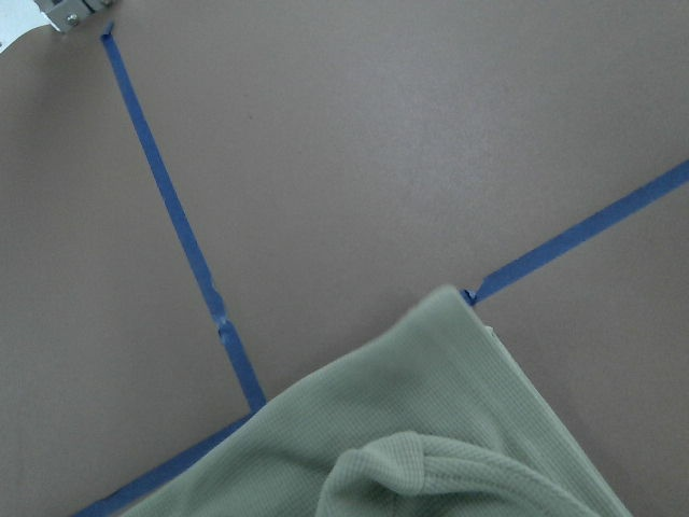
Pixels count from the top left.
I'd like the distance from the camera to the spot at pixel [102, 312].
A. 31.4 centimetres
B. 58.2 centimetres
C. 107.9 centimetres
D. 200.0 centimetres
A
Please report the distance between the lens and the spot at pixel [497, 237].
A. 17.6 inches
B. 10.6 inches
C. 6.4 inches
B
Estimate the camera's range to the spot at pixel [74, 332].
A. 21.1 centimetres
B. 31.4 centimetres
B
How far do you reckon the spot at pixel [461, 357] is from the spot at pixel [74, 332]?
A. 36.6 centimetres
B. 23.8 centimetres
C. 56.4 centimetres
B
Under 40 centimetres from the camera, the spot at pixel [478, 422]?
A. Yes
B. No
A
